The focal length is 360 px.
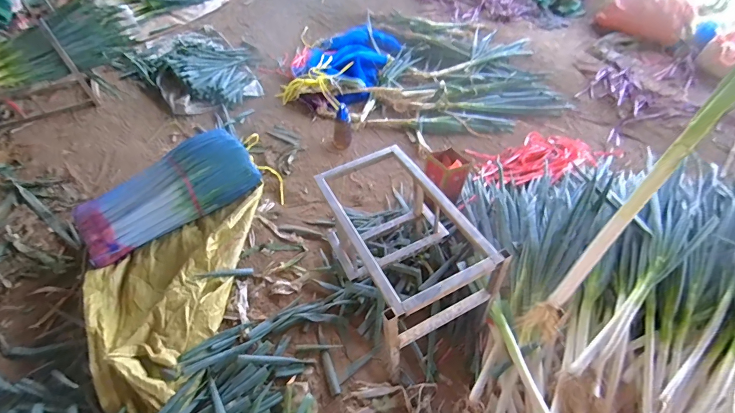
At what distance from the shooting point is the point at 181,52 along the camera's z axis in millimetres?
2167

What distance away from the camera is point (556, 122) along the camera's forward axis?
6.559 feet

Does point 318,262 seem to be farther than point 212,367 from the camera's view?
Yes

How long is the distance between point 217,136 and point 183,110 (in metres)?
0.711

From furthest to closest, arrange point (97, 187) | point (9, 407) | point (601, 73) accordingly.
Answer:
point (601, 73), point (97, 187), point (9, 407)

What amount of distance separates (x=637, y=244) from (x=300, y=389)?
114.9 centimetres

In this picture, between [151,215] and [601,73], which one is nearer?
[151,215]

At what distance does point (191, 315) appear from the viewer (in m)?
1.227

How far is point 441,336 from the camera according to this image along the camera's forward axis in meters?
1.214

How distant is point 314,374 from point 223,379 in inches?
11.24

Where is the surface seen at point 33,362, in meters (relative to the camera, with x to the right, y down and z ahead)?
(-1.096, 0.512, 1.183)

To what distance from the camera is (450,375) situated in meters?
1.156

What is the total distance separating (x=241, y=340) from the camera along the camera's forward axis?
1214mm

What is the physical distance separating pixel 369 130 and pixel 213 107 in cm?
89.5

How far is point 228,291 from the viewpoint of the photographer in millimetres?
1337

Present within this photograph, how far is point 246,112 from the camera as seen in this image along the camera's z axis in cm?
205.6

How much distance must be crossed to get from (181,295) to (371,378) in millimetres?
714

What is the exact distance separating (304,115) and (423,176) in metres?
1.178

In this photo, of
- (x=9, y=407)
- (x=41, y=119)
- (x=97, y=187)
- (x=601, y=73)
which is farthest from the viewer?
(x=601, y=73)

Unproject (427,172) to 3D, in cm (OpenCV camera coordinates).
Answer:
(24.1, -13.9, 145.5)

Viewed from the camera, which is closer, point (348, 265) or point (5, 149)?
point (348, 265)

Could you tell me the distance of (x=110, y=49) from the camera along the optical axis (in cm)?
191.6

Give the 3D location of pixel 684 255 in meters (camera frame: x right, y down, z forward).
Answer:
(0.950, 0.147, 1.081)
